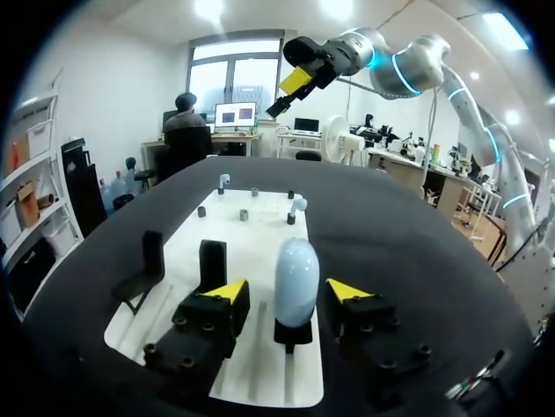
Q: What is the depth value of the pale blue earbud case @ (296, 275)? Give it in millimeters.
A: Looking through the camera, the pale blue earbud case @ (296, 275) is about 86 millimeters away.
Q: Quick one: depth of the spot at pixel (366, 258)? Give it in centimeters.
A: The depth of the spot at pixel (366, 258) is 18.1 centimeters.
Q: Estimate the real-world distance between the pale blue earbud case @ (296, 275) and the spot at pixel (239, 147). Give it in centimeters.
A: The distance separating the pale blue earbud case @ (296, 275) and the spot at pixel (239, 147) is roughly 220.1 centimeters.
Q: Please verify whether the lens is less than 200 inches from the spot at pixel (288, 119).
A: yes
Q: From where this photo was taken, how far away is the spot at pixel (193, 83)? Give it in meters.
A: The spot at pixel (193, 83) lies at roughly 2.385 meters from the camera.
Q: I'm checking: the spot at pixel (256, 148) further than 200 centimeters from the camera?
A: yes
